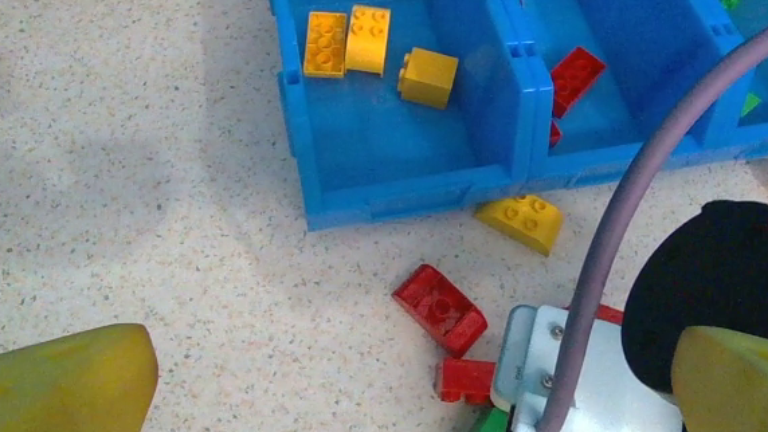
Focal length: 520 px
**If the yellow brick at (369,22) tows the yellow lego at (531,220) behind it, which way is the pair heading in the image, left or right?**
Left.

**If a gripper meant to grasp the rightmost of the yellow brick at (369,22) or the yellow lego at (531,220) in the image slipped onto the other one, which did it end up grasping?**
The yellow brick.

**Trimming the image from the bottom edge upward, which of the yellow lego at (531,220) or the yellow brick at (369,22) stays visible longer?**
The yellow brick.

